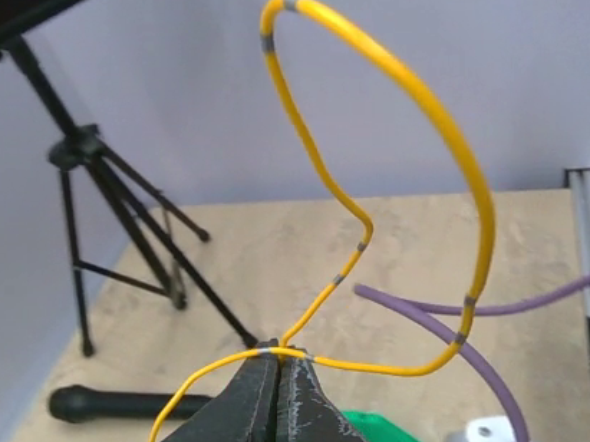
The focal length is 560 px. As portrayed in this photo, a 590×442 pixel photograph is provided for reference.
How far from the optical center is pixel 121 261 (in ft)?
3.111

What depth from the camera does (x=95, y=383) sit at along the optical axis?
0.749 metres

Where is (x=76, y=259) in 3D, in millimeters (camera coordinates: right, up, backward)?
(-271, -48, -701)

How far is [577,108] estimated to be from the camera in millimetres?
732

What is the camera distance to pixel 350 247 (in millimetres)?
811

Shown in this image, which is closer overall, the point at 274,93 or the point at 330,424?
the point at 330,424

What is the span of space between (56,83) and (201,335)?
0.462 meters

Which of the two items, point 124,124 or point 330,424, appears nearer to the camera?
point 330,424

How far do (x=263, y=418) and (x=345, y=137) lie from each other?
780mm

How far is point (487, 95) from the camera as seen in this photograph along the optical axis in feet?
2.470

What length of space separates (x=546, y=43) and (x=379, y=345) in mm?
420

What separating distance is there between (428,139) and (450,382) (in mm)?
364

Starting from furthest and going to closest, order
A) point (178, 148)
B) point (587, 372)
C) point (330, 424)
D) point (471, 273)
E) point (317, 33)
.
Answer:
point (178, 148) → point (317, 33) → point (471, 273) → point (587, 372) → point (330, 424)

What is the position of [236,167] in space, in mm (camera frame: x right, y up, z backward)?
(-97, 88, -946)

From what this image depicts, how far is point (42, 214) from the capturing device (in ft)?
2.763

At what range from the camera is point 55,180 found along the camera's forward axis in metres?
0.870

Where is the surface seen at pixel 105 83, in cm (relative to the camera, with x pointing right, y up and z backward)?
(-30.0, 21.5, -91.2)

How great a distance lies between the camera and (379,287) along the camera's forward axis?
73.8cm

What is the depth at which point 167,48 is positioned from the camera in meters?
0.836

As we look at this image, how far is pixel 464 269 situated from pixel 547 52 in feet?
0.941

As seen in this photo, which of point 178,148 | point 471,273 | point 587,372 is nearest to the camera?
point 587,372

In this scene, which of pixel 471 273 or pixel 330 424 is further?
pixel 471 273

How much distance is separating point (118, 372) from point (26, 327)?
0.160 meters
